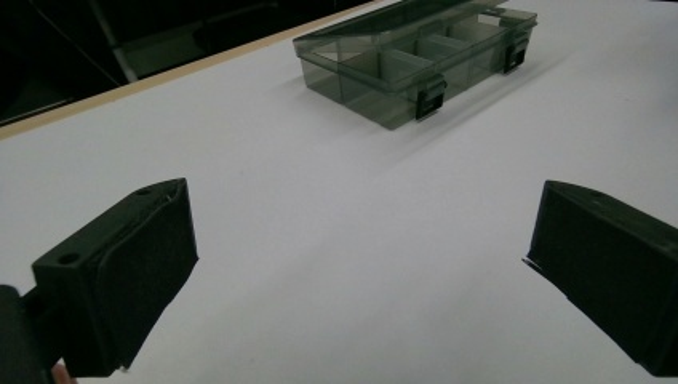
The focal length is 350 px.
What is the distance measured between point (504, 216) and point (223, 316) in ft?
0.540

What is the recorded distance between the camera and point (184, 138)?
30.8cm

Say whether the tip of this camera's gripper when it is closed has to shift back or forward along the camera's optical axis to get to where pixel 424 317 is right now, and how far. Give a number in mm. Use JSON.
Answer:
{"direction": "forward", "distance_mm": 49}

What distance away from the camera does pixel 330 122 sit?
0.990ft

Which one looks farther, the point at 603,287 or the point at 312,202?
the point at 312,202

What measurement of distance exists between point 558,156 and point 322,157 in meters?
0.166

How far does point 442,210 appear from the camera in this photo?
21.1cm

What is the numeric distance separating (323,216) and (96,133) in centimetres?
26.1

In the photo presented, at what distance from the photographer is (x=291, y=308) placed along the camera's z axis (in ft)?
0.568

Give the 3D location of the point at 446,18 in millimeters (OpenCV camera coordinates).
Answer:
(109, -175, 348)

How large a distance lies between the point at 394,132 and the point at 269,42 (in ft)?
1.169

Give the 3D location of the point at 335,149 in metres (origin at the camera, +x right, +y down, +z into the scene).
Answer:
(-0.003, -0.033, 0.270)

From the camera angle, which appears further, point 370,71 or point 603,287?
point 370,71

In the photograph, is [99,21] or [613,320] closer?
[613,320]

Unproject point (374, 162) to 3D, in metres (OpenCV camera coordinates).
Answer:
(0.026, -0.022, 0.253)

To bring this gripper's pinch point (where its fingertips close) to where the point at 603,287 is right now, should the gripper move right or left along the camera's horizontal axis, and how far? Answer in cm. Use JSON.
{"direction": "right", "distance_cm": 4.7}

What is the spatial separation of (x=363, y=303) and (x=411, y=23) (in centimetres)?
33.5

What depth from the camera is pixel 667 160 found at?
0.729ft

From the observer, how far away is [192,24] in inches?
60.37

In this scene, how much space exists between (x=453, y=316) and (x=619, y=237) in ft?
0.341

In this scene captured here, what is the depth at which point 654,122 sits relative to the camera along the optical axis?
0.833ft

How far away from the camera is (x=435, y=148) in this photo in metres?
0.259

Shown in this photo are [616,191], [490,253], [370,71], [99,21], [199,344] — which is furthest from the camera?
[99,21]

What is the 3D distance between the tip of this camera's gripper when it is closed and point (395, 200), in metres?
0.111

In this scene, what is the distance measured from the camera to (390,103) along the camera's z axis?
264 mm

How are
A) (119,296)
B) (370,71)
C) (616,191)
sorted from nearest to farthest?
(119,296) → (616,191) → (370,71)

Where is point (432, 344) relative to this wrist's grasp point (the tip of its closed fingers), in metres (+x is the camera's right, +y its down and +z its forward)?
(0.032, 0.060, 0.039)
